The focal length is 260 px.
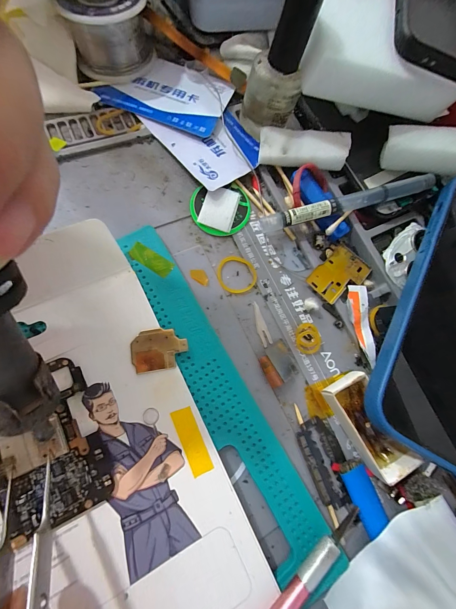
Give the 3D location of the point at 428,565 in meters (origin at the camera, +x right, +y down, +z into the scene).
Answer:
(0.088, 0.114, 0.114)

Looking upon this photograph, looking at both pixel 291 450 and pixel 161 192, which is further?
pixel 161 192

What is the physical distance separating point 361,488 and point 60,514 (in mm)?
139

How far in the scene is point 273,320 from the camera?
15.3 centimetres

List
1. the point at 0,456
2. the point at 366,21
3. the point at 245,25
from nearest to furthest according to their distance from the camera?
1. the point at 0,456
2. the point at 366,21
3. the point at 245,25

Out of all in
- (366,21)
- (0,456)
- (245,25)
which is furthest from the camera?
(245,25)

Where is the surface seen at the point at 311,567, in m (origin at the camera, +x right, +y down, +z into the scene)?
(0.036, 0.114, 0.113)

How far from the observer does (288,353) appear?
149 mm

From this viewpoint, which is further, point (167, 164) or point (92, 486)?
point (167, 164)

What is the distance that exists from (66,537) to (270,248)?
0.172 m

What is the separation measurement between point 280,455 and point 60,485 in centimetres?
10.1

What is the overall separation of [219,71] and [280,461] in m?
0.245

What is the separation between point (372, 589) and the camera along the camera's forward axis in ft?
0.375

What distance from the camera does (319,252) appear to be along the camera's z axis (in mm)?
167

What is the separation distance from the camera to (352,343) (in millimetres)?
154

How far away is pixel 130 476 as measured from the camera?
0.390ft

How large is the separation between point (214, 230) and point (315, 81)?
0.316 ft

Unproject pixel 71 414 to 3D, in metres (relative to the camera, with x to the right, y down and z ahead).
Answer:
(-0.073, 0.051, 0.120)

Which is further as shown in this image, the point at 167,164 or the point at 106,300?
the point at 167,164

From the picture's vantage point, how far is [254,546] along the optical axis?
11.7 centimetres

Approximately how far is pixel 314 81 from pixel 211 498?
0.719 feet

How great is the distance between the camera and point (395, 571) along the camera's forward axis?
0.377 ft

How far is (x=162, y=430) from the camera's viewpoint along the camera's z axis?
0.124m
